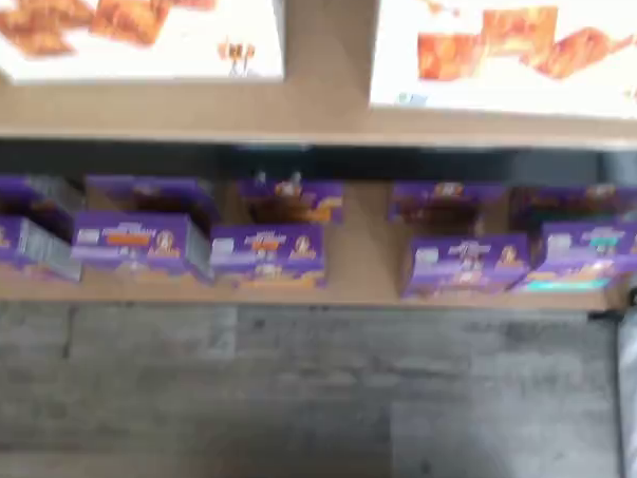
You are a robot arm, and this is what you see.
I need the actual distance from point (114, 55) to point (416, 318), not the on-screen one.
804 millimeters.

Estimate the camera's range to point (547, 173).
356 millimeters.

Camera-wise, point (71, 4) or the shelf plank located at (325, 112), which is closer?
Point (71, 4).

